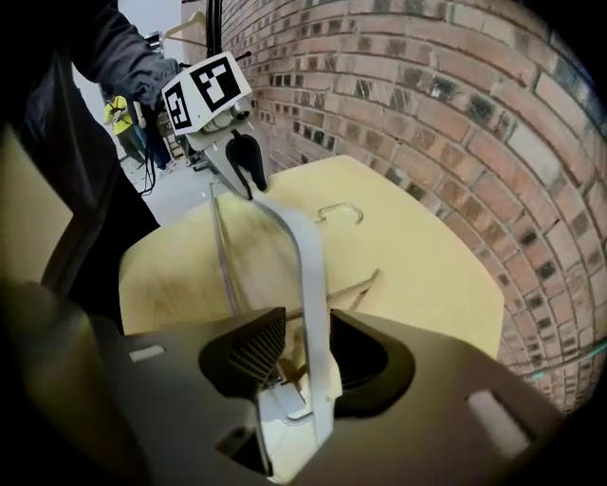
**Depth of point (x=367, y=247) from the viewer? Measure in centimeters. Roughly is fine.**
20 cm

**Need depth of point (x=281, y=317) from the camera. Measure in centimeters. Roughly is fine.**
10 cm

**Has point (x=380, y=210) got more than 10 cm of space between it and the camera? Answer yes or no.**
yes

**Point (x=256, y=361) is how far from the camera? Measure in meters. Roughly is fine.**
0.07 m

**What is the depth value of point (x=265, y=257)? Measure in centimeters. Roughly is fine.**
18 cm

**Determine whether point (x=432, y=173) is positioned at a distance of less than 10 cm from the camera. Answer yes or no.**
no

